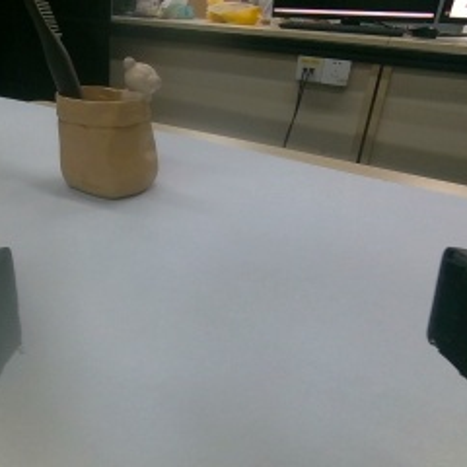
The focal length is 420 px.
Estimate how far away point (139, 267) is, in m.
0.26
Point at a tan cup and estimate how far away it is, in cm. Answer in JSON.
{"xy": [106, 131], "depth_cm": 32.4}
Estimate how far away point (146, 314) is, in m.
0.23
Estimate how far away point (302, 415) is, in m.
0.17
